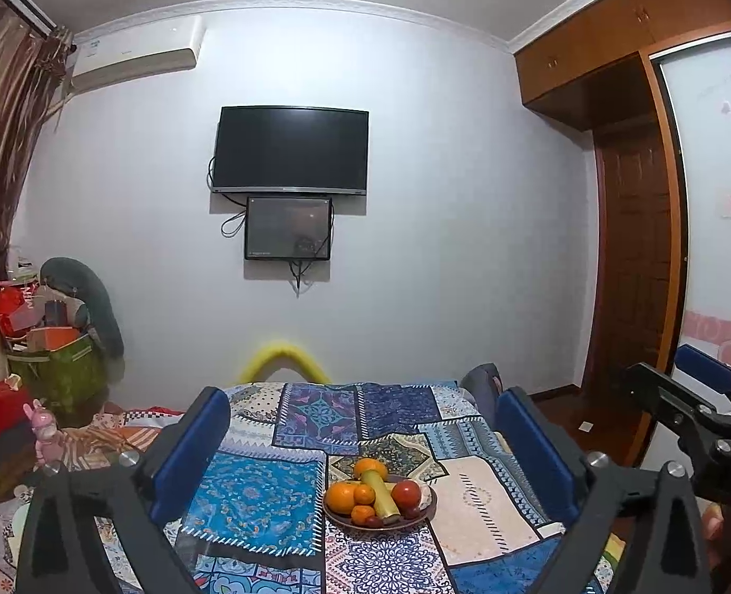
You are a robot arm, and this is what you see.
estimated depth of point [546, 172] (centimetres): 177
estimated depth of point [295, 34] (centimetres): 131
estimated depth of point [155, 240] (centimetres): 132
estimated depth of point [130, 319] (centimetres): 132
estimated depth of point [181, 98] (centimetres): 124
estimated depth of point [266, 130] (centimetres): 131
depth to point [460, 57] (centimetres): 154
3D distance between point [546, 172] and point [295, 34] (centimetres): 174
